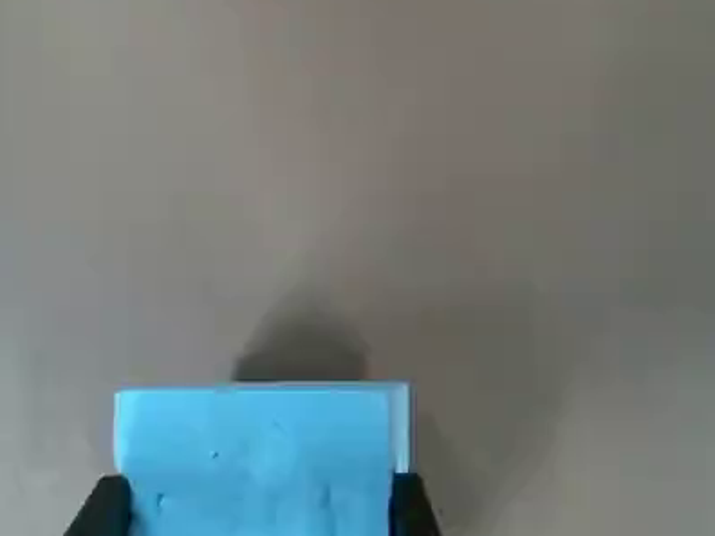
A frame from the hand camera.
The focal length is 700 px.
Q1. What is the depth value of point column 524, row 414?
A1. 21.1 centimeters.

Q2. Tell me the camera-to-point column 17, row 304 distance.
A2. 21.5 centimeters.

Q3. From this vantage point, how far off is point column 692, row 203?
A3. 20.7 centimeters.

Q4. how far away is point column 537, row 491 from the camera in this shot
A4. 21.2 centimeters.

